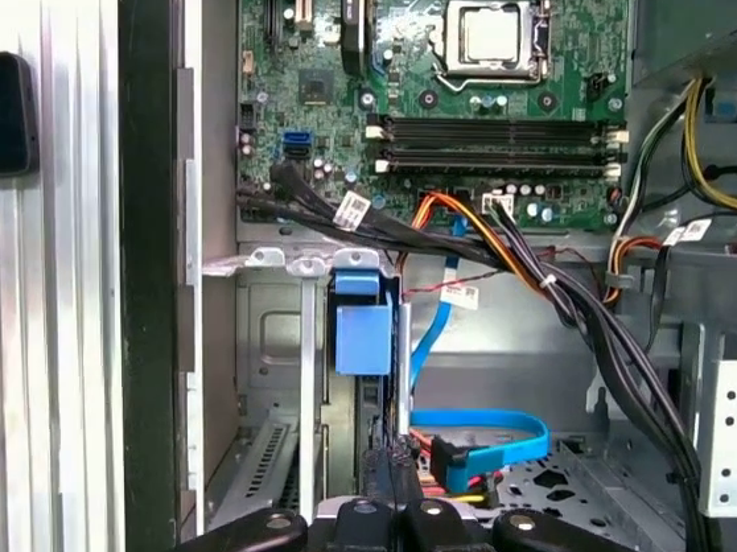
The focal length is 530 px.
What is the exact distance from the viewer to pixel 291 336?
354 mm

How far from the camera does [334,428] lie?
20.7cm

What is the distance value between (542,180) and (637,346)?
11.9 cm

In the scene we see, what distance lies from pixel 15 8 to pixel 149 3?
9.73 inches

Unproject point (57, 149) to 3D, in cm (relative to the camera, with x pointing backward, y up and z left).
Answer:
(-34.5, 8.5, 21.1)

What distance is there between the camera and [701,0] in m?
0.27

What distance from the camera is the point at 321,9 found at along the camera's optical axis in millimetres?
321

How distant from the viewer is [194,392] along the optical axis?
0.621ft

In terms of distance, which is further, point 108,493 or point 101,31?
point 108,493

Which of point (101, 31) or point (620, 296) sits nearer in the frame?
point (620, 296)

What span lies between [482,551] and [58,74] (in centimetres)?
38.4

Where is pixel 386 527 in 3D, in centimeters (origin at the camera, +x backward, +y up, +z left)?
(-10.2, -4.9, -0.3)

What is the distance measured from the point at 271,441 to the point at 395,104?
0.22m

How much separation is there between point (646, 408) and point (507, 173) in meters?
0.16

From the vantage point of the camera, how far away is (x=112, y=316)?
0.36 meters

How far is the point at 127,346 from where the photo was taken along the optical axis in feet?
0.59

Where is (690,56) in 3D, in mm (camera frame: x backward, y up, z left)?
(-282, 119, -173)

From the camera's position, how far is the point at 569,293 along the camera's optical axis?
286mm

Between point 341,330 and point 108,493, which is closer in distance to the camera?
point 341,330

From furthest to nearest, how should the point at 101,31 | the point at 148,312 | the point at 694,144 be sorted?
the point at 101,31 → the point at 694,144 → the point at 148,312

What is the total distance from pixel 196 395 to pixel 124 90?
109 millimetres

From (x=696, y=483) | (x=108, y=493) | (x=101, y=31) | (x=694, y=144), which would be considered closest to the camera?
(x=696, y=483)

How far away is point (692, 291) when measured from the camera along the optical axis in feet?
0.86
